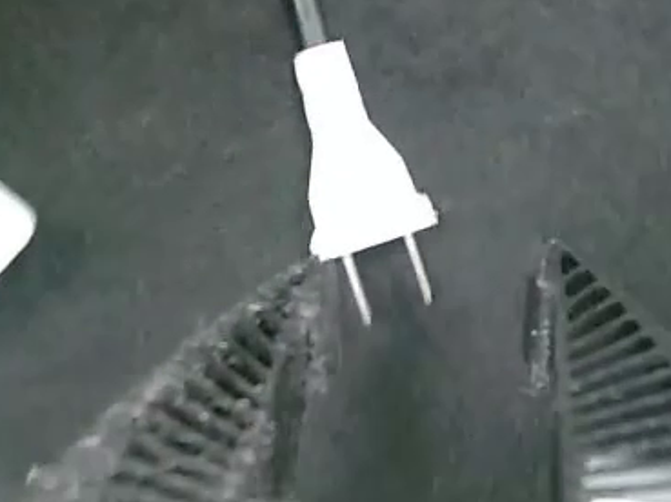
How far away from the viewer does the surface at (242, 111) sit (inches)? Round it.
about 7in
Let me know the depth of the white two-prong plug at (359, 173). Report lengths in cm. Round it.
about 17cm
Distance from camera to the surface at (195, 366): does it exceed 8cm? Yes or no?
yes
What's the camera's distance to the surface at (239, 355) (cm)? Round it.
about 11cm
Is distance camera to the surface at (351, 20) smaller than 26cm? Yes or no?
yes
